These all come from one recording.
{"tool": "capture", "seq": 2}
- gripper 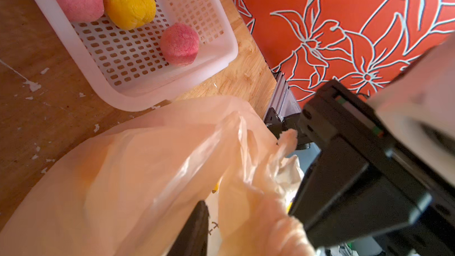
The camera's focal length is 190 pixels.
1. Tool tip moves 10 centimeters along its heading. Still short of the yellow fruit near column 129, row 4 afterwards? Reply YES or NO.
YES
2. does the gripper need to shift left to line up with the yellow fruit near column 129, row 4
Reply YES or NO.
YES
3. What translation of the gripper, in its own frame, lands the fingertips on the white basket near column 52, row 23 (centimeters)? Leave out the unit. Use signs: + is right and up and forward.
(-16, 7, 11)
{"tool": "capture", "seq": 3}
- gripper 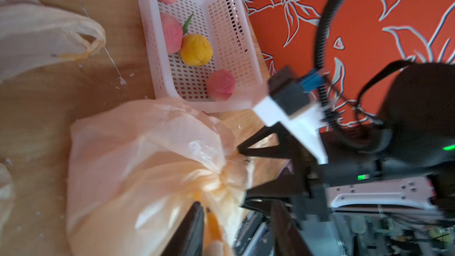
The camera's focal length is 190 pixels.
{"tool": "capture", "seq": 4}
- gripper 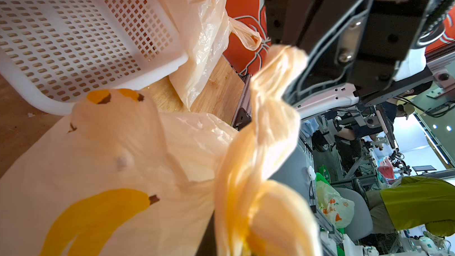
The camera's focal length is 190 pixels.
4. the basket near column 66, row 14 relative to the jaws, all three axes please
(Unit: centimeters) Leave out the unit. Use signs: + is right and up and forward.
(-30, 7, 30)
